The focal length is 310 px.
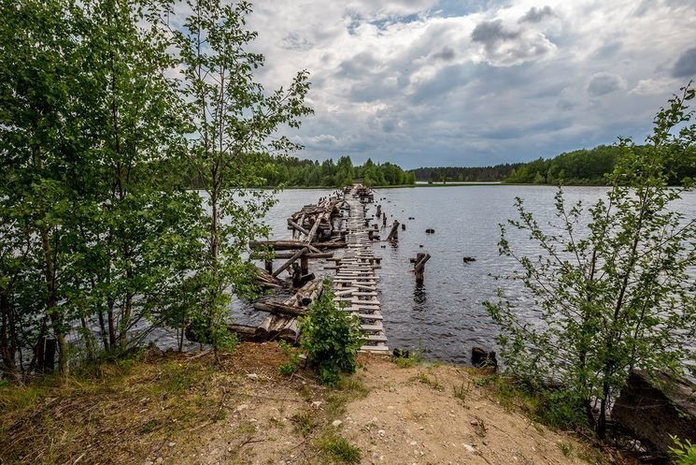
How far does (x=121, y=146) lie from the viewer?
231 inches

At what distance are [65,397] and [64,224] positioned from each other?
2.80m

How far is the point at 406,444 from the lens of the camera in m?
4.39

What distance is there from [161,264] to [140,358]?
266 cm

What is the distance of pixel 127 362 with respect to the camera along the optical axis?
6.12 meters

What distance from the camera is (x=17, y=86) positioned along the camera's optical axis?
478cm

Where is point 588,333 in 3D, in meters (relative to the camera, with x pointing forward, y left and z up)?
(5.40, -4.15, -1.74)

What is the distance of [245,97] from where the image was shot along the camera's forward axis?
5.95m

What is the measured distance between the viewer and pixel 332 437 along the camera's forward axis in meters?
4.38

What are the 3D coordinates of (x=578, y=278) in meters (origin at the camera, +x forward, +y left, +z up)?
(5.74, -4.23, -0.84)

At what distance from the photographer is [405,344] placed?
1127 centimetres

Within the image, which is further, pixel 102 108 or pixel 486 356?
pixel 486 356

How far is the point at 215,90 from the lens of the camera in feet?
19.6

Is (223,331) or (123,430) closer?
(123,430)

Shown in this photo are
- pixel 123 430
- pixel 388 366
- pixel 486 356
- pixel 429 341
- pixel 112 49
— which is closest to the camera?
pixel 123 430

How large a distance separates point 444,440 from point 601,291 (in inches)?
149

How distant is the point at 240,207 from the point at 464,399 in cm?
603

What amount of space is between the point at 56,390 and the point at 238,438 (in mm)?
3543

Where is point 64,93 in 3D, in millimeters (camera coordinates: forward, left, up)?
(4883, 4417, 2172)

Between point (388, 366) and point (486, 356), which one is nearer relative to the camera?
point (388, 366)

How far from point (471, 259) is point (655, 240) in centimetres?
1867

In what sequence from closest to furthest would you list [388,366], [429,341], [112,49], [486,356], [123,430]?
[123,430]
[112,49]
[388,366]
[486,356]
[429,341]

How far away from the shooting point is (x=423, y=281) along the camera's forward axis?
18.9m
